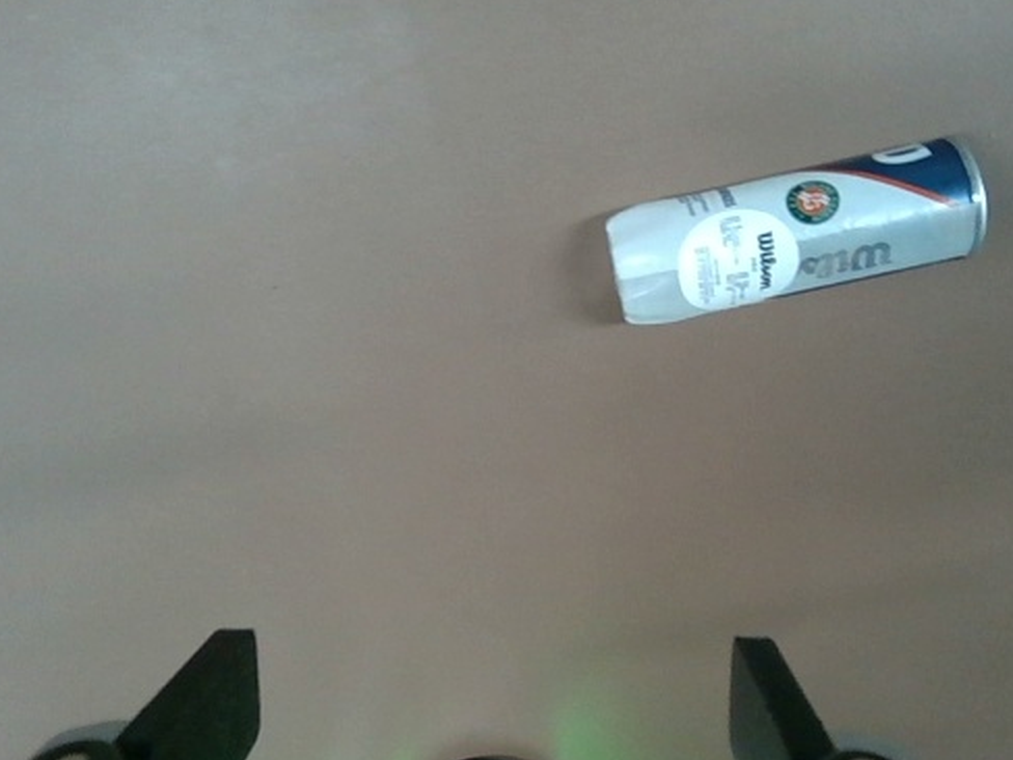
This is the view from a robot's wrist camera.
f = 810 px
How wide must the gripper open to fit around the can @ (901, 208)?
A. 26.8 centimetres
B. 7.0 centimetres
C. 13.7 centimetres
B
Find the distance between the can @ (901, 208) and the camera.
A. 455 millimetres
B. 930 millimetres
A
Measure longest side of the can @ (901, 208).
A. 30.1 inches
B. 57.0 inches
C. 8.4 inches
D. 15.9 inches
C
